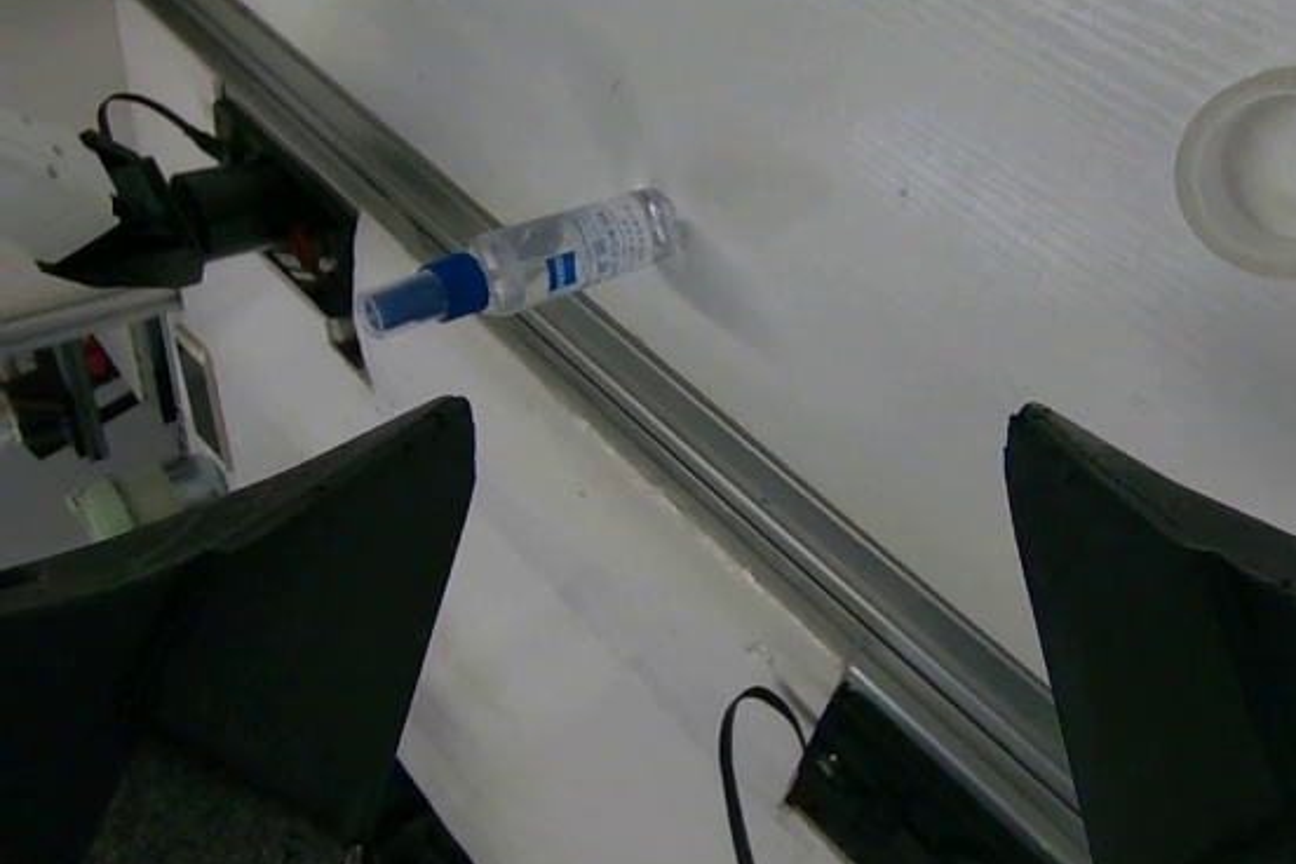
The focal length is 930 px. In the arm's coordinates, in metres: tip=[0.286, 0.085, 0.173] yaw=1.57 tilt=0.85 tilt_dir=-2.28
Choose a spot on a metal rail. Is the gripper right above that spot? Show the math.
Metal rail: pixel (705, 451)
Going straight down, the gripper lands at: (1119, 223)
Error right in the image ≈ -0.178 m
Error up in the image ≈ -0.143 m
Image right, in the arm's axes = (cos(yaw), sin(yaw)) = (cos(1.57), sin(1.57)) = (0.001, 1.000)
Image up, in the arm's axes = (-sin(yaw), cos(yaw)) = (-1.000, 0.001)
Move = error right × image right + error up × image up = -0.178 × (0.001, 1.000) + (-0.143) × (-1.000, 0.001) = (0.143, -0.178) m
New position = tip + move = (0.286, 0.085) + (0.143, -0.178) = (0.429, -0.093) m
Distance to move = √(0.143² + (-0.178)²) = 0.228 m
Lined up (within 0.02 m)? 0.228 ≥ 0.02, so no
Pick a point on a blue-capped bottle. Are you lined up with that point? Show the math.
Blue-capped bottle: pixel (529, 259)
Going straight down, the gripper lands at: (1119, 223)
Error right in the image ≈ -0.189 m
Error up in the image ≈ -0.034 m
Image right, in the arm's axes = (cos(yaw), sin(yaw)) = (cos(1.57), sin(1.57)) = (0.001, 1.000)
Image up, in the arm's axes = (-sin(yaw), cos(yaw)) = (-1.000, 0.001)
Move = error right × image right + error up × image up = -0.189 × (0.001, 1.000) + (-0.034) × (-1.000, 0.001) = (0.034, -0.189) m
New position = tip + move = (0.286, 0.085) + (0.034, -0.189) = (0.320, -0.104) m
Distance to move = √(0.034² + (-0.189)²) = 0.192 m
Lined up (within 0.02 m)? 0.192 ≥ 0.02, so no
